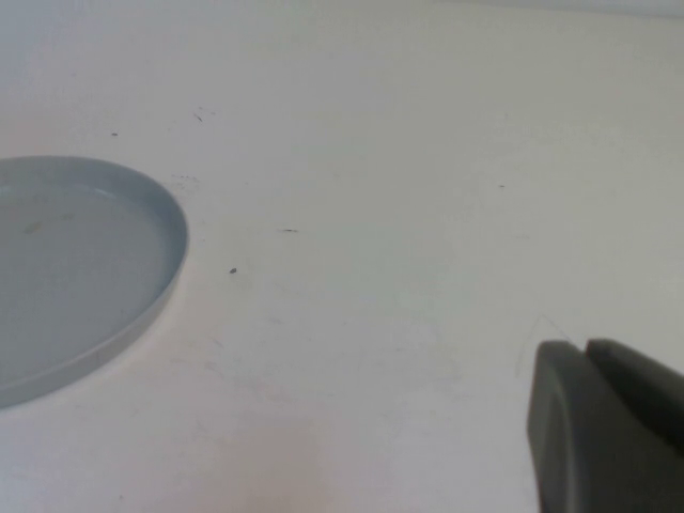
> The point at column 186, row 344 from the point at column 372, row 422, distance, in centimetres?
They're about 9 cm apart.
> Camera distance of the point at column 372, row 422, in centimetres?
Roughly 27 cm.
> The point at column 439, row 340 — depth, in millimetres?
303 mm from the camera.
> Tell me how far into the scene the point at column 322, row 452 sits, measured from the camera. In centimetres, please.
Estimated at 25 cm.
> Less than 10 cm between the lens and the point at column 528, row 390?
No.
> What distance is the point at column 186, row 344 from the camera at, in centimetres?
Its depth is about 29 cm.
